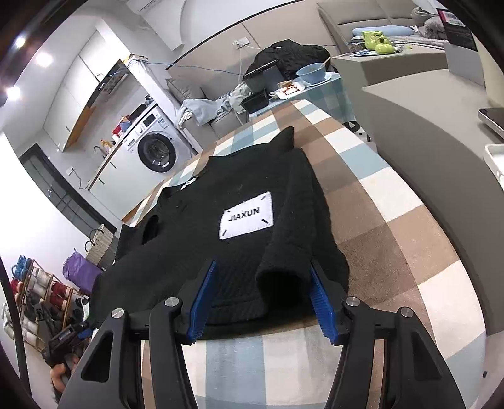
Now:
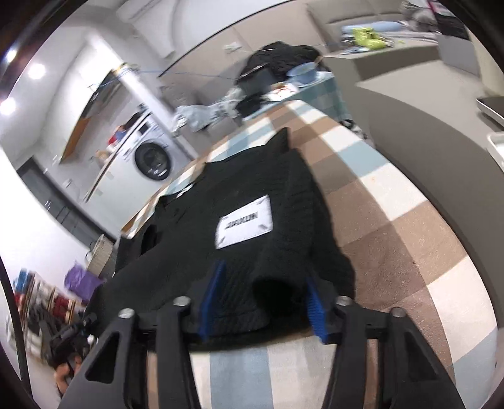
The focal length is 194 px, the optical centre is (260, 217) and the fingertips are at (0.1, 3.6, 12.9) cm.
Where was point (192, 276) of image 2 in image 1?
[191, 270]
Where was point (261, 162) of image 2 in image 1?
[264, 159]
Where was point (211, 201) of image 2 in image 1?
[214, 195]
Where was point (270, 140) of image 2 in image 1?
[274, 138]
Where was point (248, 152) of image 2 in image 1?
[252, 149]
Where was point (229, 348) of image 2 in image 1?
[226, 337]
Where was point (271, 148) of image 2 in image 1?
[275, 146]
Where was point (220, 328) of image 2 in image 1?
[217, 317]
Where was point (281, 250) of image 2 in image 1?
[285, 245]
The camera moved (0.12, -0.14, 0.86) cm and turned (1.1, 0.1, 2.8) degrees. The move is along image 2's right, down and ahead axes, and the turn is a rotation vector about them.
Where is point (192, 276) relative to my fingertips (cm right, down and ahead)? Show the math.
Same point in image 1: (191, 270)
Lens distortion: small
Corrected for the turn = (191, 270) rotated by (-1.1, -0.1, -2.8) degrees = (193, 277)
Disparity in x = 193 - 192 = 1 px, too small to triangulate
Depth ≈ 18.7 cm
Right of the camera ≈ -7.2 cm
Down from the camera ≈ 6.1 cm
From the fingertips = (right, down, depth) - fingertips = (-7.2, 6.1, 18.7) - (0.1, 3.6, 12.9) = (-7.3, 2.5, 5.8) cm
Would closing now pinch that exact spot? no
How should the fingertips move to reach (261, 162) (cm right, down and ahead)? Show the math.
Same point in image 1: (264, 159)
Lens distortion: small
Corrected for the turn = (264, 159) rotated by (-1.1, -0.1, -2.8) degrees = (261, 163)
Disparity in y = 163 - 162 = 1 px, too small to triangulate
Depth ≈ 28.1 cm
Right of the camera ≈ 0.1 cm
Down from the camera ≈ -8.3 cm
From the fingertips = (right, down, depth) - fingertips = (0.1, -8.3, 28.1) - (0.1, 3.6, 12.9) = (0.0, -11.9, 15.2) cm
Would closing now pinch that exact spot? no
